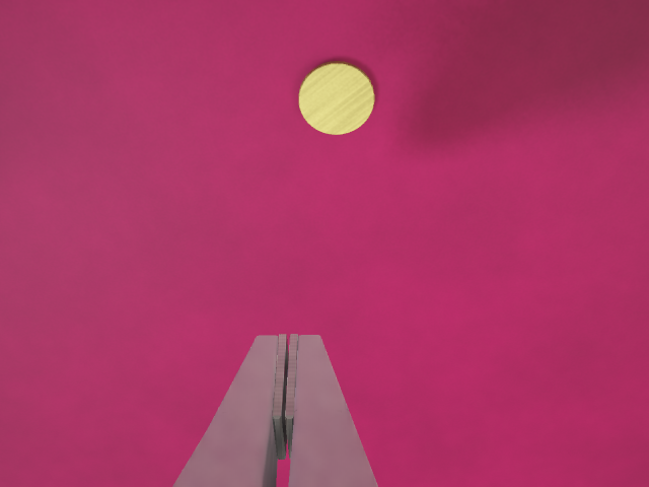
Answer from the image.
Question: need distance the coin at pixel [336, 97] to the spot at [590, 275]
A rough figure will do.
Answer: Measured in 3D, the distance from the coin at pixel [336, 97] to the spot at [590, 275] is 0.12 m.

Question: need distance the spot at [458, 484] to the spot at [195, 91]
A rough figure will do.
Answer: Measured in 3D, the distance from the spot at [458, 484] to the spot at [195, 91] is 0.24 m.

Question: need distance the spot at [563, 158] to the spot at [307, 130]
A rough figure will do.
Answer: Measured in 3D, the distance from the spot at [563, 158] to the spot at [307, 130] is 0.08 m.

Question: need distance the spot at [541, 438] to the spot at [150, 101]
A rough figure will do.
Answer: Measured in 3D, the distance from the spot at [541, 438] to the spot at [150, 101] is 0.23 m.

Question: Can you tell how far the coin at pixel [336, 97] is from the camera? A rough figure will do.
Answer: Looking through the camera, the coin at pixel [336, 97] is about 0.16 m away.

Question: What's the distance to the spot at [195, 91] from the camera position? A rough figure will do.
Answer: The estimated depth of the spot at [195, 91] from the camera is 0.16 m.

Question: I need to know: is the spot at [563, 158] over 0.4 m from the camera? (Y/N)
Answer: N

